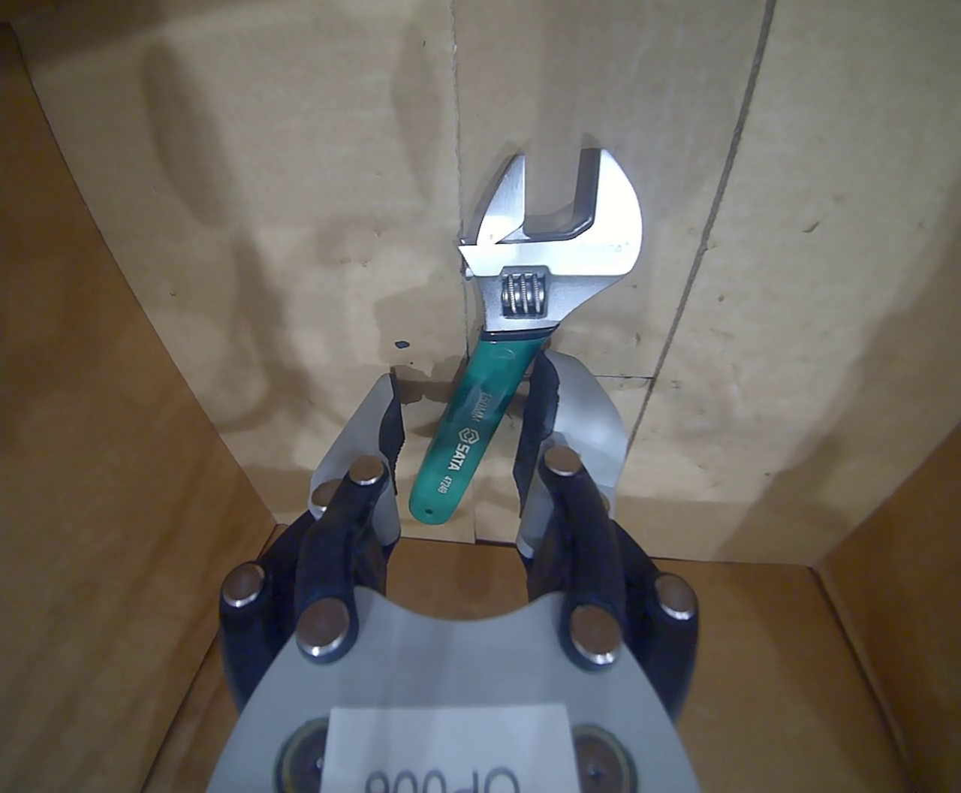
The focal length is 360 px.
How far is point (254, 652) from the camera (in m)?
0.059
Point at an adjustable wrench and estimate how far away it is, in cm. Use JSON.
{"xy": [542, 278], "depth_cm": 9.2}
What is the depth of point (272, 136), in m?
0.086
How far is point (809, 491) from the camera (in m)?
0.136
